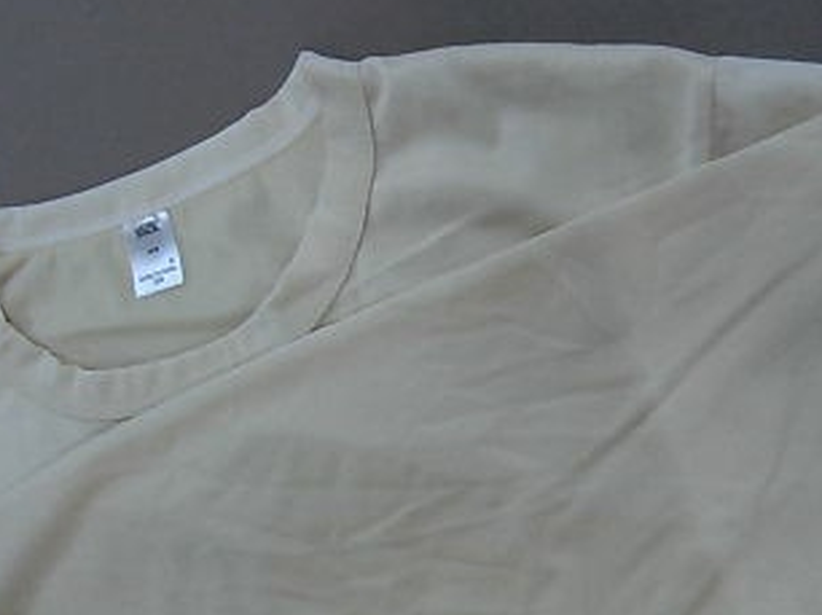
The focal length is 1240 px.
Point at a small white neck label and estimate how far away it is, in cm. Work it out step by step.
Location: (157, 261)
Endpoints: (145, 217), (161, 290)
Size in the image = √((161 − 145)² + (290 − 217)²) = 75 px
Real size ≈ 2.6 cm
Distance from the camera = focal length × real size ÷ size in the image = 1240 × 2.6 ÷ 75 = 43.0 cm
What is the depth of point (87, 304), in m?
0.432
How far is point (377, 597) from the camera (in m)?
0.391
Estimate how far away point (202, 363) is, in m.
0.414
